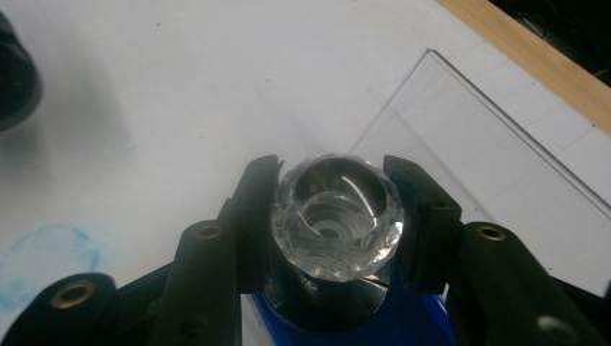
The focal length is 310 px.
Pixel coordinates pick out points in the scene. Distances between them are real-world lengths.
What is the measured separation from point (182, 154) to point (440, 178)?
6.97 inches

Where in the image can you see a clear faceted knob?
(335, 216)

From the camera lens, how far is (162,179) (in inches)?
7.76

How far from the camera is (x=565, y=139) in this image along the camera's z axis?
0.250m

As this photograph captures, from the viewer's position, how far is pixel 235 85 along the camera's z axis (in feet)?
0.799

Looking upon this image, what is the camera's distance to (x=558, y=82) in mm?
311

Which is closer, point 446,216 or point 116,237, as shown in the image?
point 446,216

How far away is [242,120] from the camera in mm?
227

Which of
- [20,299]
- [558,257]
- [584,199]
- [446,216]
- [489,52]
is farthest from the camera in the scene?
[489,52]

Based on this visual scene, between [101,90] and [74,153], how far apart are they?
56mm

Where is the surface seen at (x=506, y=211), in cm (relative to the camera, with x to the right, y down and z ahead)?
(13.6, 2.6, 21.0)

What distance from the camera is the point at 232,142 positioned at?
0.217 meters

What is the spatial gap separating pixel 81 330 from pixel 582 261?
0.852 feet

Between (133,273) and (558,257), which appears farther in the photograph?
(558,257)

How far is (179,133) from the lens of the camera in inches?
8.52

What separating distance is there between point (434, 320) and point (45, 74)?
306mm

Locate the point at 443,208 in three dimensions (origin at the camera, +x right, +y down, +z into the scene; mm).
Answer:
(32, 8, 72)

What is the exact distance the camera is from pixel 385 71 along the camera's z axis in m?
0.269
